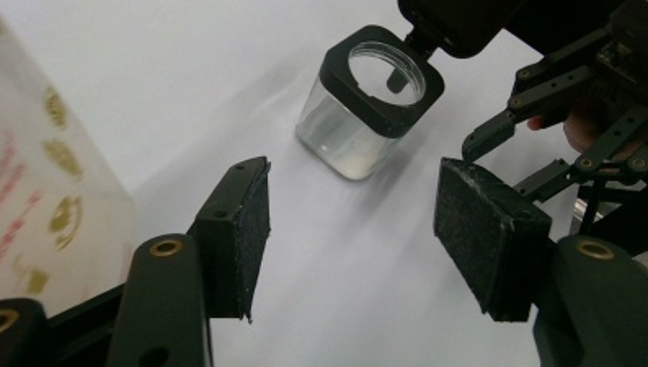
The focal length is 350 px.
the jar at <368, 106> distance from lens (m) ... 0.218
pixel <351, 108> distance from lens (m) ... 0.225
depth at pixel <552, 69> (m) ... 0.236
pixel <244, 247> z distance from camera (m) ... 0.079
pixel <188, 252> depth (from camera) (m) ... 0.069
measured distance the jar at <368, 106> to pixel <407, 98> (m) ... 0.053
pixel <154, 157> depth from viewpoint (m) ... 0.243
